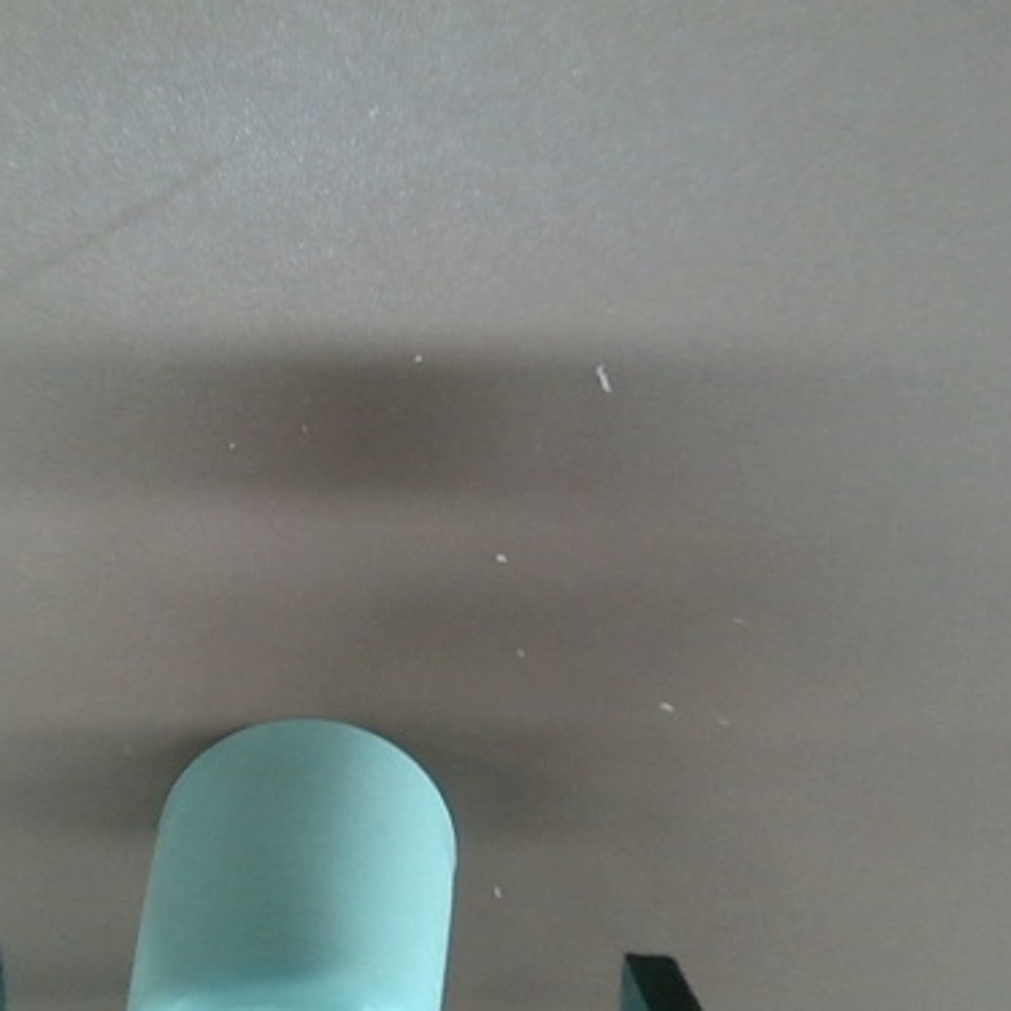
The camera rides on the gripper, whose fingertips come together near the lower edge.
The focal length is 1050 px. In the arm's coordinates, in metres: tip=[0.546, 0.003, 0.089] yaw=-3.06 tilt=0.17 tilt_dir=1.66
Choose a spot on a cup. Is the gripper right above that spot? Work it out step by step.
Cup: at (293, 988)
Spot straight below the gripper: (337, 813)
Offset right in the picture ≈ -0.006 m
Offset up in the picture ≈ -0.009 m
Picture right, in the arm's axes = (cos(yaw), sin(yaw)) = (cos(-3.06), sin(-3.06)) = (-0.997, -0.082)
Picture up, in the arm's axes = (-sin(yaw), cos(yaw)) = (0.082, -0.997)
Move = offset right * picture right + offset up * picture up = -0.006 * (-0.997, -0.082) + (-0.009) * (0.082, -0.997) = (0.005, 0.009) m
Goal = tip + move = (0.546, 0.003) + (0.005, 0.009) = (0.551, 0.012) m
Length of the move = sqrt(0.005^2 + 0.009^2) = 0.010 m
Lined up (within 0.02 m)? 0.010 < 0.02, so yes
